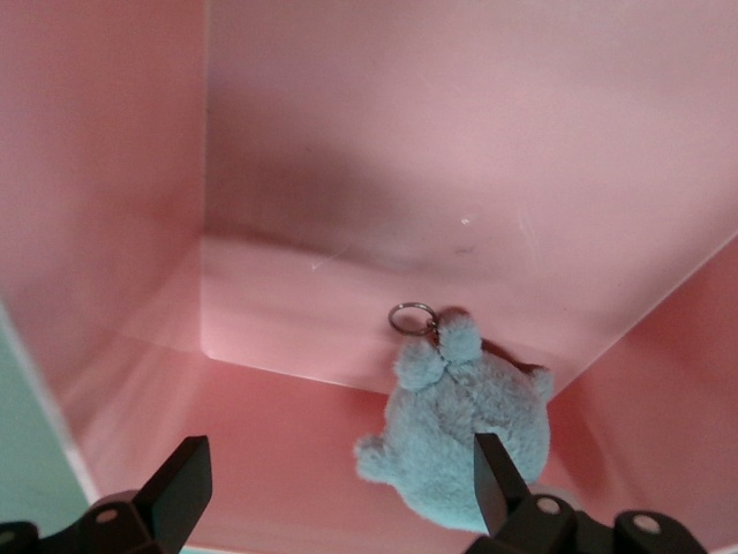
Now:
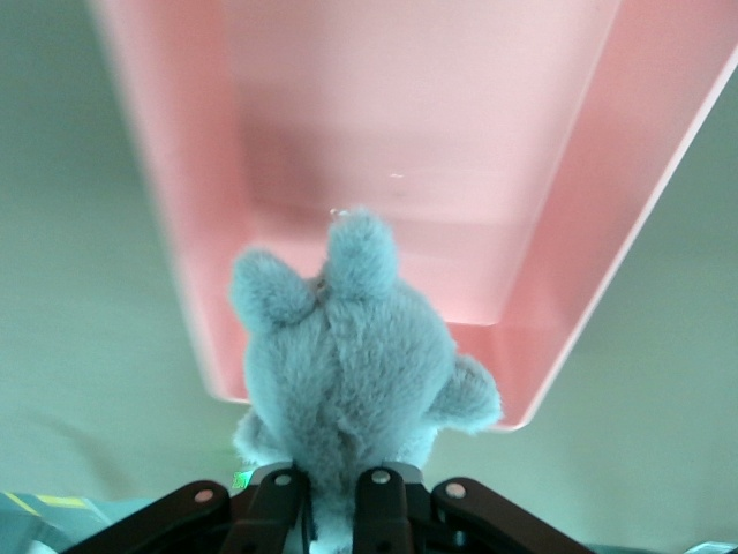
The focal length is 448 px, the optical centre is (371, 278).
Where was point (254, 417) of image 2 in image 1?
moved
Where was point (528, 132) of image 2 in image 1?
[703, 197]
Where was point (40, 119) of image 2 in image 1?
out of view
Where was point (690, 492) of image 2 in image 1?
out of view
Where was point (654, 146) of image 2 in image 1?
out of view
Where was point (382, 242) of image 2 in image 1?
moved
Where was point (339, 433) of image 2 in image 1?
moved
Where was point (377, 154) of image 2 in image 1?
[449, 187]
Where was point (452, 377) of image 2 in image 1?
moved
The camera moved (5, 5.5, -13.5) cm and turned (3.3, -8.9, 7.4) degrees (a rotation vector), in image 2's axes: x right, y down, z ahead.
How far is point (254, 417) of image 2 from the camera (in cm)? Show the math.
Same point in image 1: it moved, so can't triangulate
Depth ~ 13.0 cm
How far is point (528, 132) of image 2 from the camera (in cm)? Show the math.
Same point in image 1: (703, 197)
Lens distortion: small
Corrected for the turn = (703, 197) rotated by (-3.3, 8.9, -7.4) degrees = (806, 162)
Disparity in x = 806 - 528 = 278 px
Pixels from centre = 806 - 371 = 435 px
Depth = (focal length * move right - pixels from centre * move ahead) / disparity = (448 * 5 - 435 * (-13.5)) / 278 = (2240 - (-5872.5)) / 278 = 8112.5 / 278 = 29.2 cm
